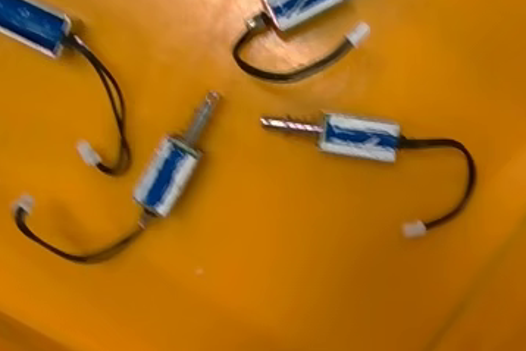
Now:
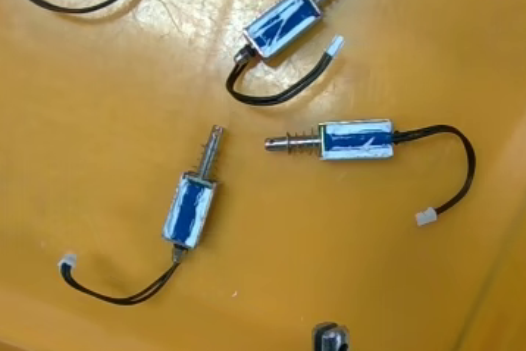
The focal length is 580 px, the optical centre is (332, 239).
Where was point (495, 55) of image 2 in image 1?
[518, 77]
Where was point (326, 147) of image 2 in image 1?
[327, 138]
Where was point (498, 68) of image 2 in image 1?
[518, 91]
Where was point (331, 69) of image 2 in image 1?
[348, 57]
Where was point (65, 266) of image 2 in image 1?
[20, 210]
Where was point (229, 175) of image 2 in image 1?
[217, 146]
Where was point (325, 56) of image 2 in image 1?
[346, 43]
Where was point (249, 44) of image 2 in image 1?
[265, 12]
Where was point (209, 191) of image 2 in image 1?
[192, 160]
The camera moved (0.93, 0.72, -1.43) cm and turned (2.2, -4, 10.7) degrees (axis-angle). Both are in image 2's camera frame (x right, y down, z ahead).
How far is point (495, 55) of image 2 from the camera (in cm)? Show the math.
In image 1: (518, 77)
Lens distortion: small
Without the rotation = (518, 77) rotated by (-2.2, 4, -10.7) degrees = (529, 61)
Disparity in x = 529 − 495 = 34 px
Pixels from centre = 529 − 332 = 197 px
Depth = (focal length × move right − pixels from centre × move ahead) / disparity = (580 × 0.93 − 197 × (-1.43)) / 34 = (539.4 − (-281.71)) / 34 = 821.11 / 34 = 24.2 cm
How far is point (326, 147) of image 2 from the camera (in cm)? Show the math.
In image 1: (327, 138)
Lens distortion: small
Without the rotation = (327, 138) rotated by (-2.2, 4, -10.7) degrees = (351, 160)
Disparity in x = 351 − 326 = 25 px
Pixels from centre = 351 − 332 = 19 px
Depth = (focal length × move right − pixels from centre × move ahead) / disparity = (580 × 0.93 − 19 × (-1.43)) / 25 = (539.4 − (-27.17)) / 25 = 566.57 / 25 = 22.7 cm
